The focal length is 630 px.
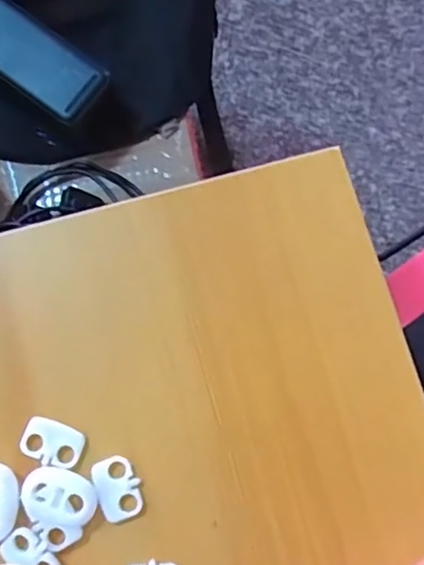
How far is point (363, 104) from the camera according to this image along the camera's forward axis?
81.3cm

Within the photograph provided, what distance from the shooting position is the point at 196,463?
191 millimetres

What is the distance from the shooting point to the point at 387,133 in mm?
807

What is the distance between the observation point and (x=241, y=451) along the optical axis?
0.19 metres

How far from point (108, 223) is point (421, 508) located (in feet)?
0.44

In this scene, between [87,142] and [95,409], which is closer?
[95,409]

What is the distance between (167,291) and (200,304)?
1.2 cm

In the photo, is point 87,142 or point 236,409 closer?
point 236,409

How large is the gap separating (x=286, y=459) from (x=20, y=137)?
427mm

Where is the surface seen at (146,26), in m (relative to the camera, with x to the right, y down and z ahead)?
(-0.057, -0.224, 0.560)

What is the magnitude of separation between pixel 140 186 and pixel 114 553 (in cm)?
36.3

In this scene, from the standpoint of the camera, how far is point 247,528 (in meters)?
0.19

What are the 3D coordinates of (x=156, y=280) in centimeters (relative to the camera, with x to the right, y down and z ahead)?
(-1.8, -0.1, 20.5)

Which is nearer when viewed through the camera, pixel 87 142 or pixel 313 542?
pixel 313 542

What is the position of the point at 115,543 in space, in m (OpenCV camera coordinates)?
(-0.029, 0.078, 0.185)

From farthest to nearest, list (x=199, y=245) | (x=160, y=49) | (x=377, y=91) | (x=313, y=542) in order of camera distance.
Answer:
(x=377, y=91), (x=160, y=49), (x=199, y=245), (x=313, y=542)

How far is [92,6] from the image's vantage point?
0.53m

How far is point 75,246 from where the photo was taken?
206 mm

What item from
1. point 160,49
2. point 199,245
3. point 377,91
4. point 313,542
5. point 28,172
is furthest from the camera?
point 377,91

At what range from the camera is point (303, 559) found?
0.604 feet

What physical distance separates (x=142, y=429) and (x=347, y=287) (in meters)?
0.08

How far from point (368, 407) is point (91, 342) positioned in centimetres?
9.0

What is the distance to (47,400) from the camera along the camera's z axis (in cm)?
19.4
